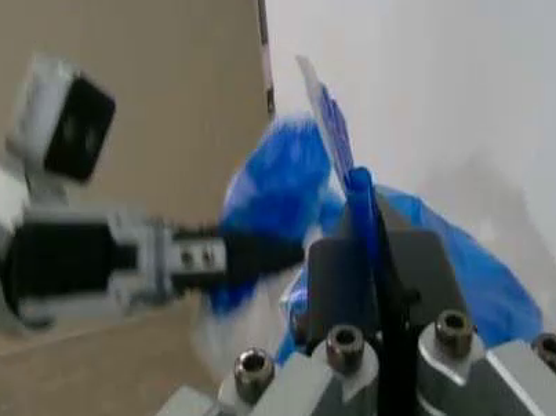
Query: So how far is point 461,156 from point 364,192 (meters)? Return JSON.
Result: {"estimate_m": 0.37}
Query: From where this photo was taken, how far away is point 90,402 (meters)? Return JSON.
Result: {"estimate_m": 1.55}
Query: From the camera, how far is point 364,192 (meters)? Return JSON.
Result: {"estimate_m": 0.12}
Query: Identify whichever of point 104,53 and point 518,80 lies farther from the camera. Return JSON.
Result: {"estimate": "point 104,53"}
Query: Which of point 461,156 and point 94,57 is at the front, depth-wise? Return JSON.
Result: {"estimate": "point 461,156"}
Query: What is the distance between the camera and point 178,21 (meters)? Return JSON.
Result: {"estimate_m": 2.14}
